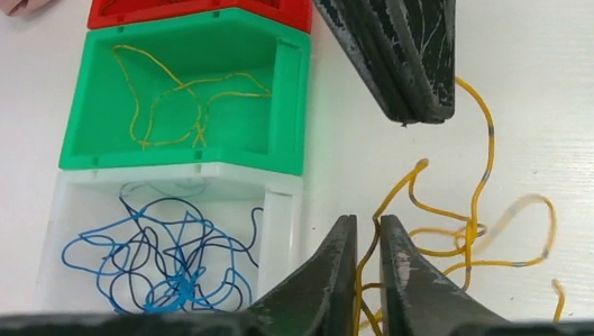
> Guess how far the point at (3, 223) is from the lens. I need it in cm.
52.4cm from the camera.
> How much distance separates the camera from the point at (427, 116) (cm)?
Close to 10.7cm.
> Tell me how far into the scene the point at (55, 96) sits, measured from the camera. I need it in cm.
Around 54.4cm.
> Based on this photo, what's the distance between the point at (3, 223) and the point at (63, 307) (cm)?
Somewhere around 18.5cm.
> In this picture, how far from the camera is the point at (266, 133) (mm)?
Close to 426mm.
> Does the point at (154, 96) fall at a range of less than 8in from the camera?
no
